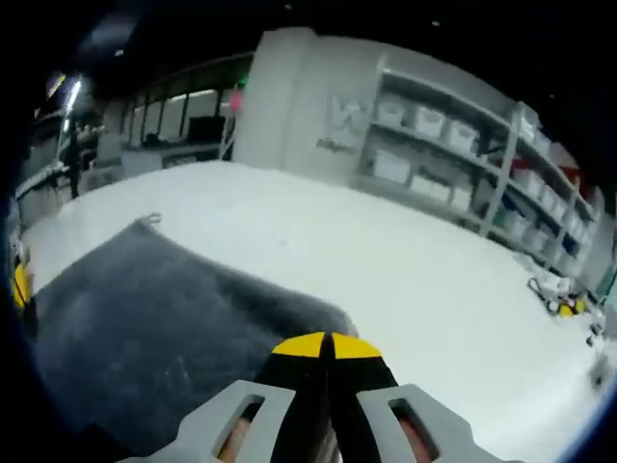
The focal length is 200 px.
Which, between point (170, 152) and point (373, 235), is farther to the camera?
point (170, 152)

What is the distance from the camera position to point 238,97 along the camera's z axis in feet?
6.51

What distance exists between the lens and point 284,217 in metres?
0.41

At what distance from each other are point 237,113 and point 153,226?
2569 mm

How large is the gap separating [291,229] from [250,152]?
2385 millimetres

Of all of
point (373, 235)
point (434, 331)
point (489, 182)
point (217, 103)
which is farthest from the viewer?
point (217, 103)

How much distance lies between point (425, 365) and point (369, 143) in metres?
2.43

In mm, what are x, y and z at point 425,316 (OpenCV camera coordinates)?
(134, 100, 228)

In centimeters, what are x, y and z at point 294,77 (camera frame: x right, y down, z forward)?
(-32.5, -192.5, 185.4)

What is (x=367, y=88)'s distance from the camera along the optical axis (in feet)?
6.25

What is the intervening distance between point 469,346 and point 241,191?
586 millimetres

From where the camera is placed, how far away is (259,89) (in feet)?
6.39

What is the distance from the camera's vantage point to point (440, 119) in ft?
4.47

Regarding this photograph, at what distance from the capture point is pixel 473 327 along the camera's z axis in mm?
215

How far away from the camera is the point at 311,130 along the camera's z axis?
7.402ft

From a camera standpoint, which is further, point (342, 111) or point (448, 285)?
point (342, 111)

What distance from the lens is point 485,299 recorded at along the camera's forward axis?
284 millimetres
